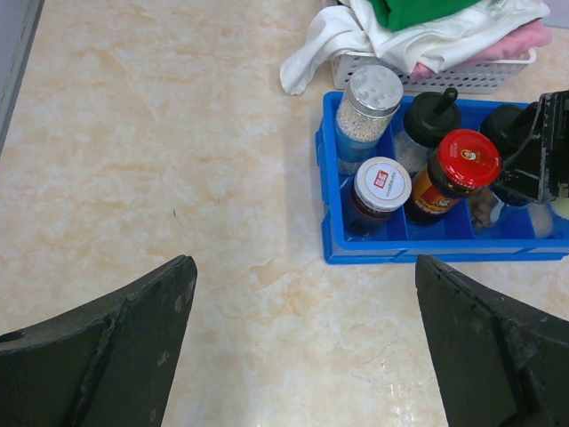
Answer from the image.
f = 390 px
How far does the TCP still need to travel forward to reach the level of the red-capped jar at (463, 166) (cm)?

20.4

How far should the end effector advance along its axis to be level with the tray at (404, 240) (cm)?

18.5

